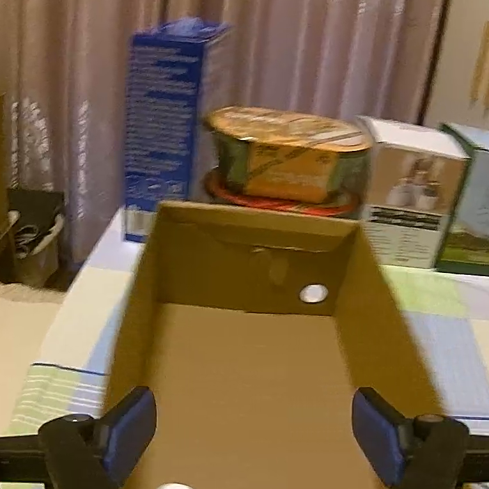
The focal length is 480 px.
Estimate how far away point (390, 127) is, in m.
0.626
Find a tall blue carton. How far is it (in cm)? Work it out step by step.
Position in the image: (165, 130)
Edge pixels: (125, 128), (208, 131)
Size in the image = √((208 - 125)² + (131 - 128)²) = 83 px
Real size ≈ 10.1 cm
Depth = focal length × real size / size in the image = 480 × 10.1 / 83 = 58.4 cm
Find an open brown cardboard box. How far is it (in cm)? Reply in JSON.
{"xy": [248, 361], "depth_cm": 48.3}
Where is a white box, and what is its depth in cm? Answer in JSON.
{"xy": [415, 194], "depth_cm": 61.5}
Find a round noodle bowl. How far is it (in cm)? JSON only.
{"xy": [290, 155], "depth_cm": 54.7}
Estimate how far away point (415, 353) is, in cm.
33.6
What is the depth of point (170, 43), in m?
0.484
